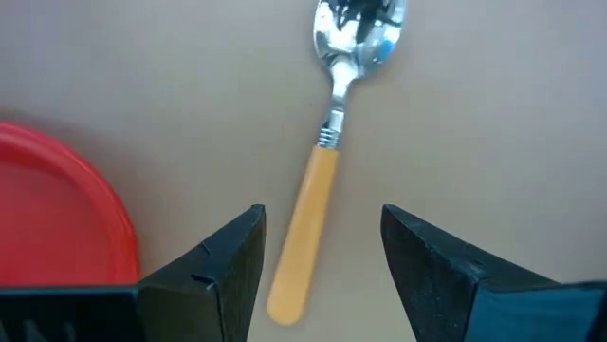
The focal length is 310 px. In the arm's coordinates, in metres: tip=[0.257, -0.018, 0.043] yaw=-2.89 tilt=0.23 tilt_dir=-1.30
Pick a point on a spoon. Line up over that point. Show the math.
Spoon: at (326, 142)
Going straight down, the gripper lands at: (319, 181)
Offset right in the picture: about 0.005 m
Offset up in the picture: about 0.026 m
Picture right, in the arm's axes = (cos(yaw), sin(yaw)) = (cos(-2.89), sin(-2.89)) = (-0.969, -0.249)
Picture up, in the arm's axes = (-sin(yaw), cos(yaw)) = (0.249, -0.969)
Move = offset right * picture right + offset up * picture up = 0.005 * (-0.969, -0.249) + 0.026 * (0.249, -0.969) = (0.002, -0.026) m
Goal = tip + move = (0.257, -0.018) + (0.002, -0.026) = (0.259, -0.044) m
Distance to move = sqrt(0.002^2 + (-0.026)^2) = 0.026 m
Already lined up (within 0.02 m)? 0.026 >= 0.02, so no
